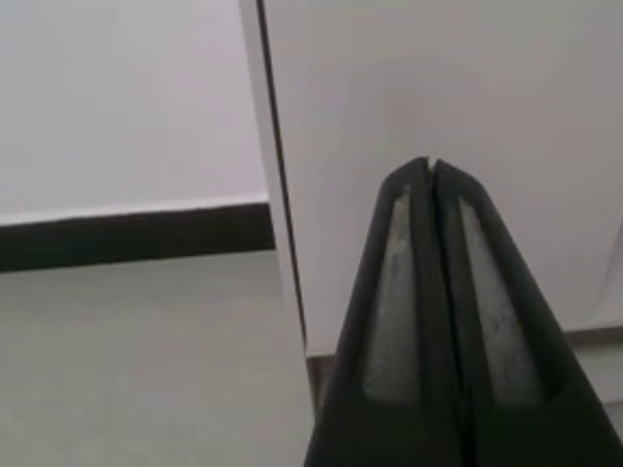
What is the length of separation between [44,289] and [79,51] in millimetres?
256

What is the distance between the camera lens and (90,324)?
694mm

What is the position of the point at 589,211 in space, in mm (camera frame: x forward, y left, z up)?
(431, -175, 14)

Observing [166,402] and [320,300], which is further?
[166,402]

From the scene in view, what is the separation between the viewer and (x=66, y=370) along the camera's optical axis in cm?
66.4

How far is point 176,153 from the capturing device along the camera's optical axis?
661 millimetres

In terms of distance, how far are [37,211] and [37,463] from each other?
0.231m

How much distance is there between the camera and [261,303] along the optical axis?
2.283ft

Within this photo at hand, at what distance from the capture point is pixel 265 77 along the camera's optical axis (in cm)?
34.8

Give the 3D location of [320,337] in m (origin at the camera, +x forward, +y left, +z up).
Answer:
(0.494, -0.007, -0.072)

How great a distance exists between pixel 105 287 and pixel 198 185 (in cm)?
14.2

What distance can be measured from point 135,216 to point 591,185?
44.3 cm

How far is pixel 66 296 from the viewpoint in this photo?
717 mm

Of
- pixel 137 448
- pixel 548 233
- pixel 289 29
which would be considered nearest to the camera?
pixel 289 29

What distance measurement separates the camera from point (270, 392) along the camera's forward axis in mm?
633

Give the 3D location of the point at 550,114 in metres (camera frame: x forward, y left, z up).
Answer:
(0.377, -0.132, 0.066)

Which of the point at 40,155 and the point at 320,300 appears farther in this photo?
the point at 40,155

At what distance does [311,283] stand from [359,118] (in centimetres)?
12.7

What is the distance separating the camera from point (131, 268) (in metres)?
0.734

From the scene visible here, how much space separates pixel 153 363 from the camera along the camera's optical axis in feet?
2.168

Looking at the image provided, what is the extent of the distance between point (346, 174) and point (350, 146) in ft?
0.063

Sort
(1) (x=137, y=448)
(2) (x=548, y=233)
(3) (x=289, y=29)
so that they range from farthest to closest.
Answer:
(1) (x=137, y=448)
(2) (x=548, y=233)
(3) (x=289, y=29)

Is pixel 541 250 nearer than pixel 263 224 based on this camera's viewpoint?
Yes
